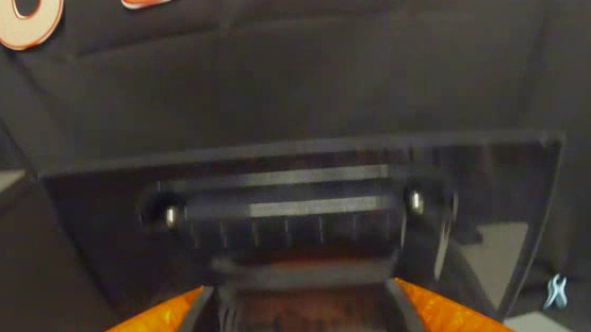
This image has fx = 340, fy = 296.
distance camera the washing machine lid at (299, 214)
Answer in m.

0.224 m

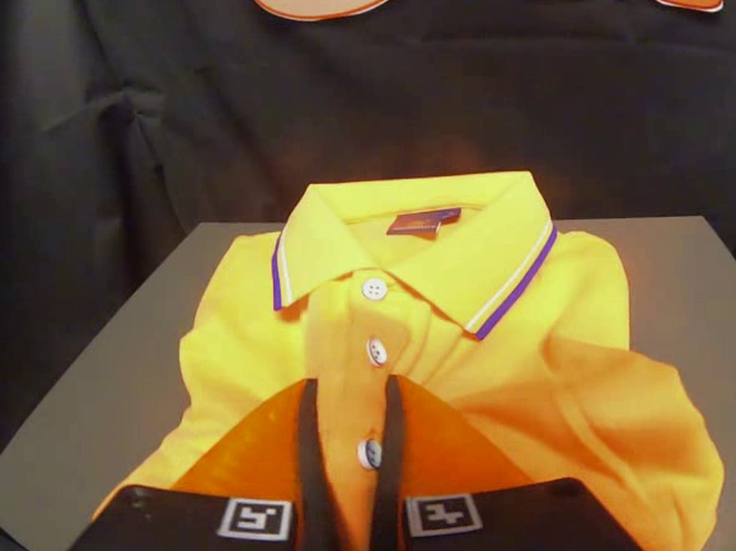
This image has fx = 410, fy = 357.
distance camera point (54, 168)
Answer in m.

0.497 m

